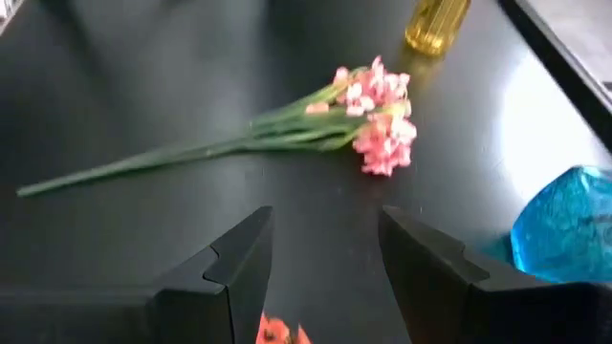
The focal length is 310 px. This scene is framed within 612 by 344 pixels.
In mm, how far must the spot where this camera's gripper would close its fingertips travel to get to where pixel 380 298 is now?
169

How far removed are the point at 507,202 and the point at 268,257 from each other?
30.0 centimetres

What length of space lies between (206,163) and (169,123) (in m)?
0.07

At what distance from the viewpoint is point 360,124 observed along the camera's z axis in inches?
11.85

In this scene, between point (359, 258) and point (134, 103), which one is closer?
point (359, 258)

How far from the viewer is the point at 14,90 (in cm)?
33.2

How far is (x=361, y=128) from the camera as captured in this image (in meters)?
0.30

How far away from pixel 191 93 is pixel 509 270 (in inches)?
13.78

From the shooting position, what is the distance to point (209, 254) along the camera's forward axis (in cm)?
7.0

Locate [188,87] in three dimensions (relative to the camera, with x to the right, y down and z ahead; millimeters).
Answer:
(-132, -95, 354)

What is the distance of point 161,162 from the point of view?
0.977ft

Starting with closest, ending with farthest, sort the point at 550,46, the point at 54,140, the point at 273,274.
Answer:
the point at 273,274 < the point at 54,140 < the point at 550,46

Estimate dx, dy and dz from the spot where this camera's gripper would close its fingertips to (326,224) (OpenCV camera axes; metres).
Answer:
(0.009, 0.029, 0.169)

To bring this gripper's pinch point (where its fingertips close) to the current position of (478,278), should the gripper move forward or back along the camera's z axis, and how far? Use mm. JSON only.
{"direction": "back", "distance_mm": 49}

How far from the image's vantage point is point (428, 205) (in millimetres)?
296

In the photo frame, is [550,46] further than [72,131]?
Yes

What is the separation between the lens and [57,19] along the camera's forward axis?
1.322 feet

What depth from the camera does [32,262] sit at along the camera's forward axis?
0.789 ft

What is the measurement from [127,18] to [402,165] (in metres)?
0.40

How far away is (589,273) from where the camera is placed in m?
0.20

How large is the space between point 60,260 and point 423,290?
11.05 inches

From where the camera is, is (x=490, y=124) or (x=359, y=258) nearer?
(x=359, y=258)

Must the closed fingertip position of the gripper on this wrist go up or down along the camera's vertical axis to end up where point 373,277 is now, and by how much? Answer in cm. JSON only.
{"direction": "down", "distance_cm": 7.0}

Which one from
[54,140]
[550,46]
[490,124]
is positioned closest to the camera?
[54,140]

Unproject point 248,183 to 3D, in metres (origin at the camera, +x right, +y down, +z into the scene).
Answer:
(-0.053, 0.012, 0.293)

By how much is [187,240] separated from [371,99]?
214mm

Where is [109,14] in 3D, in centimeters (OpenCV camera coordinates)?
(-26.4, -21.1, 41.6)
